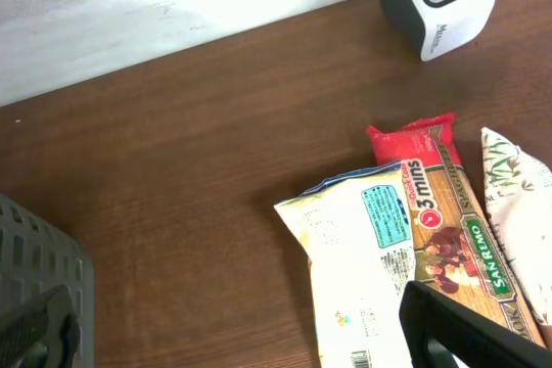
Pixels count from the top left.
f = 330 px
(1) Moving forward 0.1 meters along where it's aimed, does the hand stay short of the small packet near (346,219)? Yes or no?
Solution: Yes.
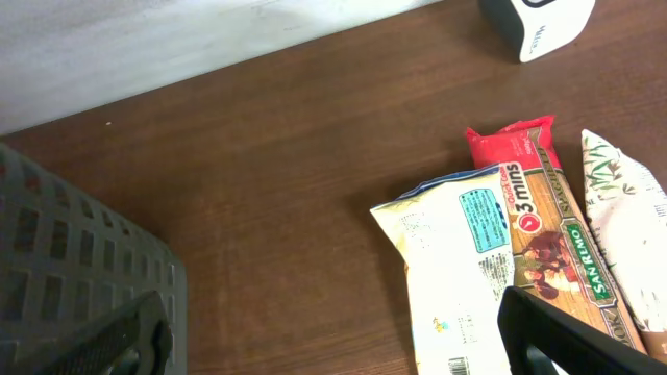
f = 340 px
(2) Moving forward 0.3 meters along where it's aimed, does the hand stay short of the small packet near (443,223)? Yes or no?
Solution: No.
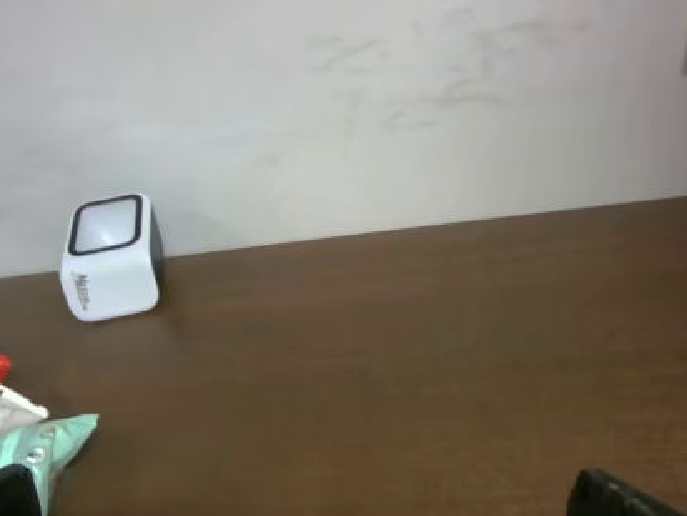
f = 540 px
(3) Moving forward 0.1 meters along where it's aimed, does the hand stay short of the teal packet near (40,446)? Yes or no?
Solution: Yes.
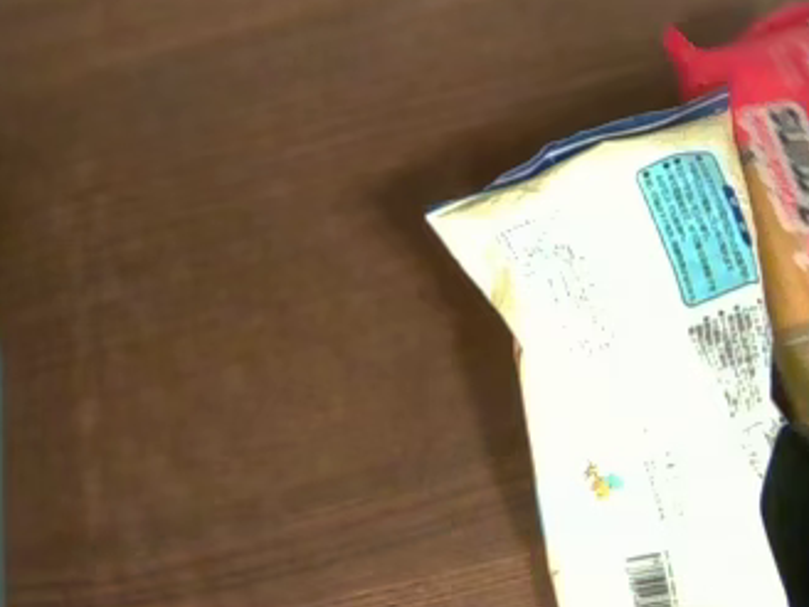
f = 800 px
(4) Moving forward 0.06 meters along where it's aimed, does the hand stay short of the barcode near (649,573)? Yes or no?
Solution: Yes.
